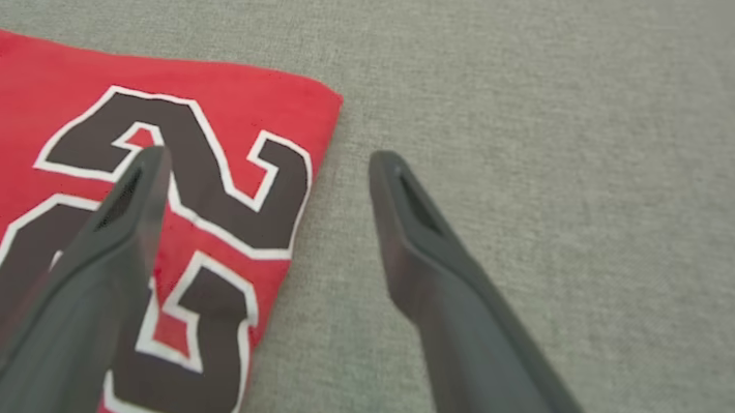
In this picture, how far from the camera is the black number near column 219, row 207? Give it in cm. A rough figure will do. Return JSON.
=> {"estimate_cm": 13}
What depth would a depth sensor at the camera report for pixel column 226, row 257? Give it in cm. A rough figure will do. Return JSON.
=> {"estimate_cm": 13}
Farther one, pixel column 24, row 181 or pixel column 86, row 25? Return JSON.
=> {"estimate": "pixel column 86, row 25"}
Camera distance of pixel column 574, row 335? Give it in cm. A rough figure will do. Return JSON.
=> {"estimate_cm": 15}
